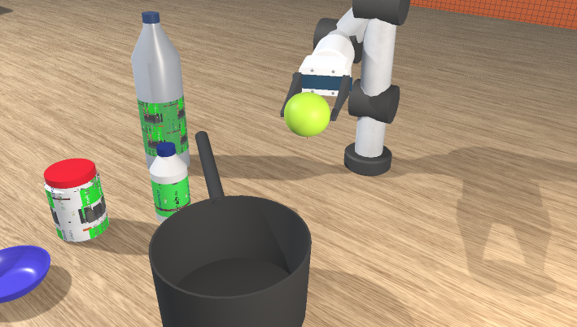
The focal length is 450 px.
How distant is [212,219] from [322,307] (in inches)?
7.86

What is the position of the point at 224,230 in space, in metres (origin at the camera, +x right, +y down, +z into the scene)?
(-0.095, 0.100, 0.683)

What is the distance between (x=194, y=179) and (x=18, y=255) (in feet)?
1.08

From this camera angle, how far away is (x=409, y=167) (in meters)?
0.97

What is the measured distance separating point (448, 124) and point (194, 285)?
2.672 ft

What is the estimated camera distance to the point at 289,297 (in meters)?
0.53

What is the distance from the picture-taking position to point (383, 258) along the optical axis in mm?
718

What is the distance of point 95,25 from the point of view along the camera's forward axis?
206.9cm

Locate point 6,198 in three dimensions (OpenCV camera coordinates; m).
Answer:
(-0.515, 0.063, 0.853)

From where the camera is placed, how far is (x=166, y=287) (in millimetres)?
511

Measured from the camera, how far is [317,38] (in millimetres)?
865

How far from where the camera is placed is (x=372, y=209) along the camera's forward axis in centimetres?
83.6

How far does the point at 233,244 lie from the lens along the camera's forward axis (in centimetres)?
69.8

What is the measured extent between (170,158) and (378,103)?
1.312 feet

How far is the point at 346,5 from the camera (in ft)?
8.83

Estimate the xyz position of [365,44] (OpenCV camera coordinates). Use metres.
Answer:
(0.143, -0.220, 0.831)

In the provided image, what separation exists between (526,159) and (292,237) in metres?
0.66
